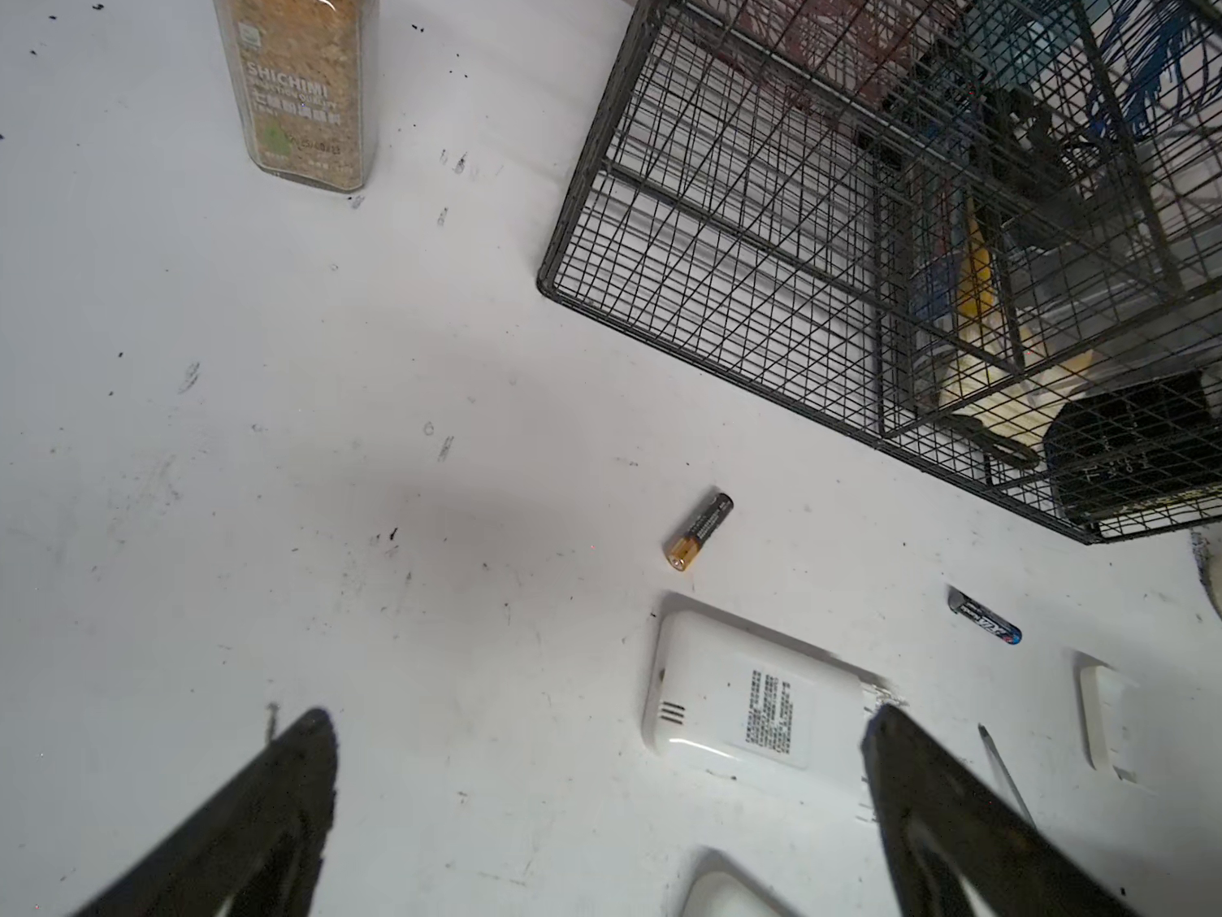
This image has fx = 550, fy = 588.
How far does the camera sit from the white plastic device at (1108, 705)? approx. 31.1cm
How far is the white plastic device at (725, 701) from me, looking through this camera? approx. 22.1cm
